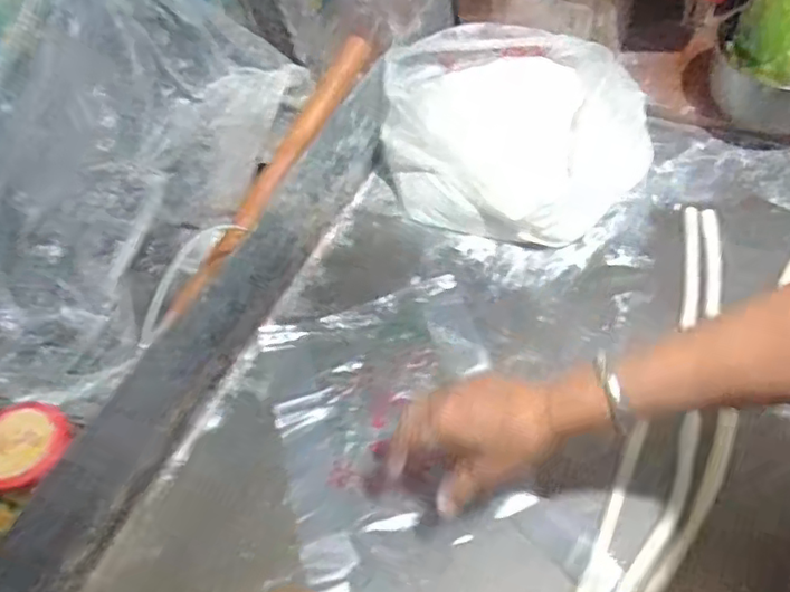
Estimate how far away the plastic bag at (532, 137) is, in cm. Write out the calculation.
Opposite edges: (380, 136), (650, 136)
Physical size ≈ 31.1 cm
Size in pixels = 650 - 380 = 270 px
Focal length ≈ 700 px
Distance from the camera = focal length × physical size / size in pixels = 700 × 31.1 / 270 = 80.6 cm
